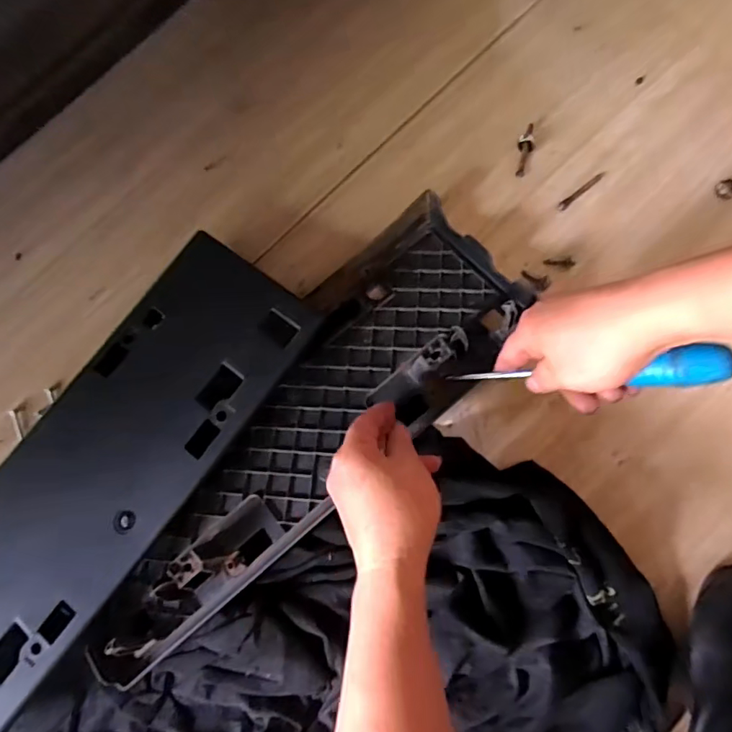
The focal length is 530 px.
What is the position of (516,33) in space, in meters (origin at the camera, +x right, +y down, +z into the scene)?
(0.161, -0.357, 0.569)

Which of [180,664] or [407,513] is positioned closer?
[407,513]

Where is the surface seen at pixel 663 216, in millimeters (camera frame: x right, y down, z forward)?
(291, -146, 518)

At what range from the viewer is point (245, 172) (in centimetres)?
53.2

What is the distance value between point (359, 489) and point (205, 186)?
0.348m

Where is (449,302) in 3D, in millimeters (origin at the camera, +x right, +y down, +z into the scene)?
(76, -59, 487)

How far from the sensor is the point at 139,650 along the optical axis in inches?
16.23

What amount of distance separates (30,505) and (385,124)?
1.592 feet

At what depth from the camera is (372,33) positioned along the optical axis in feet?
1.908

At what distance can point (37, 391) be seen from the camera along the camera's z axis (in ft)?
1.664

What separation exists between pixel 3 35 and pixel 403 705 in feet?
1.173

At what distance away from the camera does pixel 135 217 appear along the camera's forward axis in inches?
20.24

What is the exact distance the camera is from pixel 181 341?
0.449 metres

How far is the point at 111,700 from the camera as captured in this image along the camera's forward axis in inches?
17.17

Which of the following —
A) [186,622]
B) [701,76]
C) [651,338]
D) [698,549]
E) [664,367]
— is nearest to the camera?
[651,338]

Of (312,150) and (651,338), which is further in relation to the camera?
(312,150)

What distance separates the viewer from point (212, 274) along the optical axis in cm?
46.5

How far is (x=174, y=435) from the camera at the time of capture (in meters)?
0.425

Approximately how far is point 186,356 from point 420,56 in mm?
408

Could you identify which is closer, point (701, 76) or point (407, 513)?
point (407, 513)

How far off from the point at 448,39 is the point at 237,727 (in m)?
0.694

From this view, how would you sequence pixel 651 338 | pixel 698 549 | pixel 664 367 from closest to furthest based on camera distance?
pixel 651 338 → pixel 664 367 → pixel 698 549

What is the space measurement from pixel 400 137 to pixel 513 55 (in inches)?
6.03
